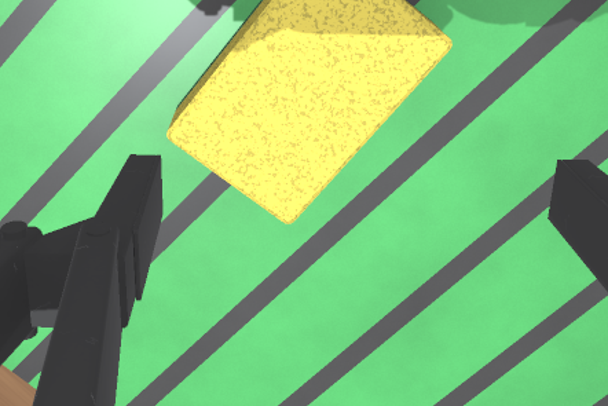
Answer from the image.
[request] tcp to the sponge seen at (306, 80) along the approach axis, how far
(1) 3.9 in (2) 8.3 in (3) 1.8 in
[reply] (1)
[request] Seen from my wrist camera, is the surface at (413, 297) above or below my line, and how far?
(1) down: 4.6 in (2) up: 4.6 in
[reply] (1)
[request] Tell me the sideways distance I'd have to cover to line up with the sponge seen at (306, 80). (in inches)
[reply] left: 0.2 in
[request] what's the side-to-side gap from the fingers to the surface at (81, 171)
(1) left: 3.9 in (2) right: 3.9 in
[reply] (1)
[request] State the lateral offset of the surface at (413, 297) with respect to the gripper tips.
(1) right: 2.0 in (2) left: 2.0 in
[reply] (1)
[request] Robot, how far forward along the approach axis is the surface at (413, 297) from your fingertips?
(1) 10.8 in (2) 5.0 in (3) 49.3 in (4) 23.1 in
[reply] (2)
[request] how far do I still have to push forward to be even with the surface at (328, 362)
(1) 2.8 in (2) 5.1 in (3) 1.5 in
[reply] (2)
